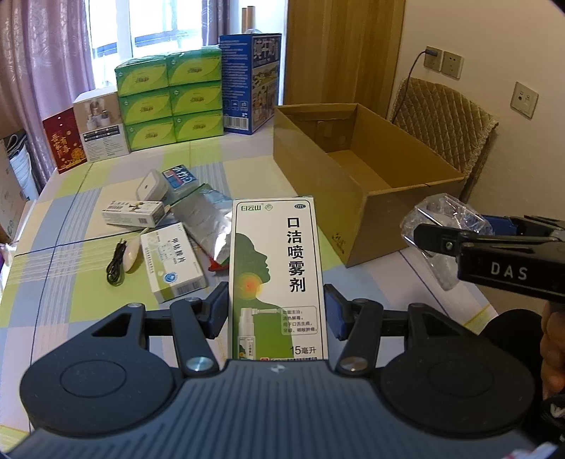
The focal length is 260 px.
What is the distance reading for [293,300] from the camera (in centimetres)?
13.8

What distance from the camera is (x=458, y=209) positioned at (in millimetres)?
189

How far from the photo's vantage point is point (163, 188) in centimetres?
43.4

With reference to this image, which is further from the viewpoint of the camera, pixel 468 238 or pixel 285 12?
pixel 285 12

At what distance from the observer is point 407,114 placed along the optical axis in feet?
2.733

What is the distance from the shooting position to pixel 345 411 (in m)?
0.044

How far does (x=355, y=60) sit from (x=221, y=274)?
2.861ft

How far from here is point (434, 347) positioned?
0.195ft

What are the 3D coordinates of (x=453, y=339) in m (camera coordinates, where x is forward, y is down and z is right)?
(0.061, 0.035, 0.053)

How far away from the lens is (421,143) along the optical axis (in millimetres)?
411

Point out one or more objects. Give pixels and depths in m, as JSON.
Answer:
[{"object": "open cardboard box", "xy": [357, 184], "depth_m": 0.295}, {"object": "foil pouch", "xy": [205, 219], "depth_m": 0.374}, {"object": "checked tablecloth", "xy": [64, 247], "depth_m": 0.362}]

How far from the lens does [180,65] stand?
0.508m

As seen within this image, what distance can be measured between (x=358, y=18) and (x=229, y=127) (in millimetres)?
612

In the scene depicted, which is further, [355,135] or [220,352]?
[355,135]

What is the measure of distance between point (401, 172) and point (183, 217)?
1.382ft

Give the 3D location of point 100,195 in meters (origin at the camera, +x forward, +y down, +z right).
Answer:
(0.474, -0.063, -0.381)

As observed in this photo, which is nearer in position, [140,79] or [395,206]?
[395,206]

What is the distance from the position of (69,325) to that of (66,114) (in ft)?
1.712
